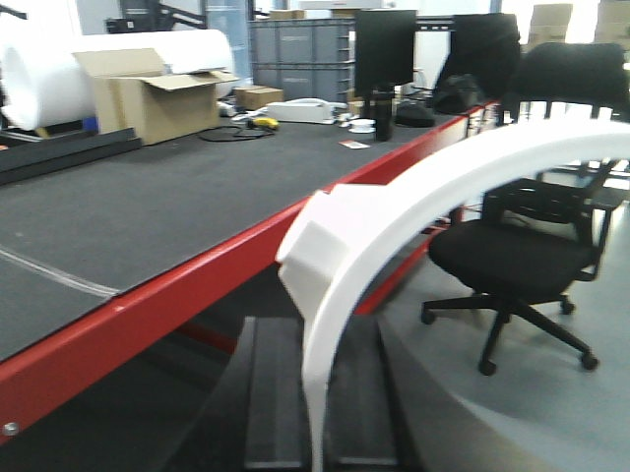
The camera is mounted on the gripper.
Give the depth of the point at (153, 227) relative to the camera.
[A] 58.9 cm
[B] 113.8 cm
B
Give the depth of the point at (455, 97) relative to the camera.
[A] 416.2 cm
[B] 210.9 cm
B
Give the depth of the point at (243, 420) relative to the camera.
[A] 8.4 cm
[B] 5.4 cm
A
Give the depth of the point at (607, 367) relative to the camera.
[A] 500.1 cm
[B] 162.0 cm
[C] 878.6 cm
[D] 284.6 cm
B
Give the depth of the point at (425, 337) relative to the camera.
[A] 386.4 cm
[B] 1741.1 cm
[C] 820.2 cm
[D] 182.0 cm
D
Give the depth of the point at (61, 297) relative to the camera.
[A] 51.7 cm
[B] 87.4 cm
B
